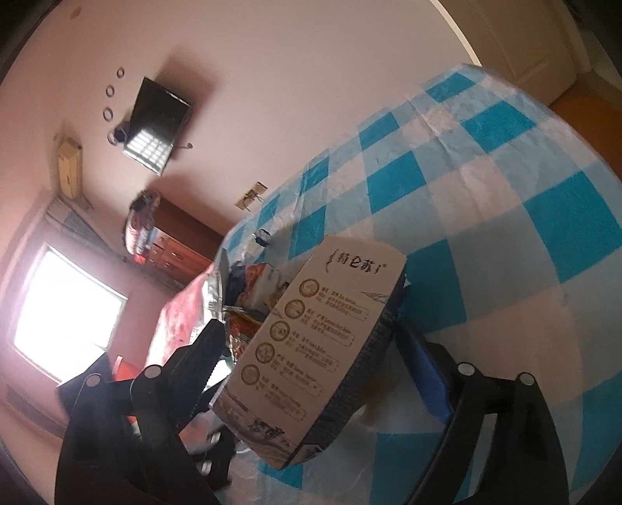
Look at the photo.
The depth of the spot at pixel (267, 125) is 125.7 cm.
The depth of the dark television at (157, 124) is 113.9 cm.
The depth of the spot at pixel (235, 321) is 20.6 cm.
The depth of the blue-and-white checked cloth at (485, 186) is 12.7 cm.
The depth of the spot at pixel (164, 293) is 253.4 cm.
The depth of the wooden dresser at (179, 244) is 189.3 cm.
